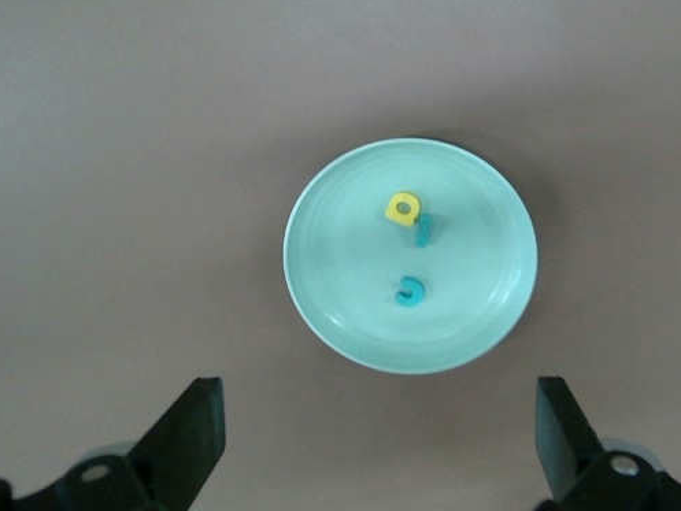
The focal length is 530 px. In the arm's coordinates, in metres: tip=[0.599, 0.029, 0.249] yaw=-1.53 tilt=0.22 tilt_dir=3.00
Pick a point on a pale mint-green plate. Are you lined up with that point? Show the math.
Pale mint-green plate: pixel (348, 256)
Spot straight below the gripper: (414, 169)
Error right in the picture ≈ -0.054 m
Error up in the picture ≈ -0.072 m
Picture right, in the arm's axes = (cos(yaw), sin(yaw)) = (cos(-1.53), sin(-1.53)) = (0.041, -0.999)
Picture up, in the arm's axes = (-sin(yaw), cos(yaw)) = (0.999, 0.041)
Move = error right × picture right + error up × picture up = -0.054 × (0.041, -0.999) + (-0.072) × (0.999, 0.041) = (-0.074, 0.051) m
Goal = tip + move = (0.599, 0.029) + (-0.074, 0.051) = (0.525, 0.080) m
Length of the move = √((-0.074)² + 0.051²) = 0.090 m
Lined up (within 0.02 m)? 0.090 ≥ 0.02, so no
